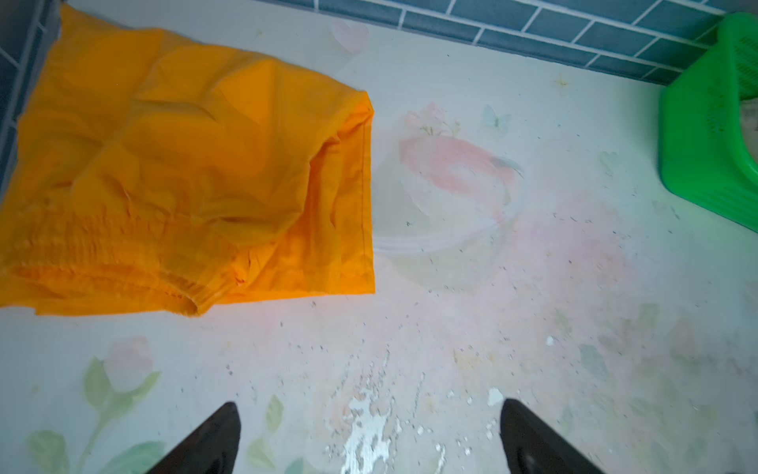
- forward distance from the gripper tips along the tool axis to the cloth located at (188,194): 181 millimeters.
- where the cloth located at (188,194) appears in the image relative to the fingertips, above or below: Above.
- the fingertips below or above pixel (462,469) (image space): Above.
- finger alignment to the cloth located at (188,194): Left: 163 millimeters, up: 26 millimeters.
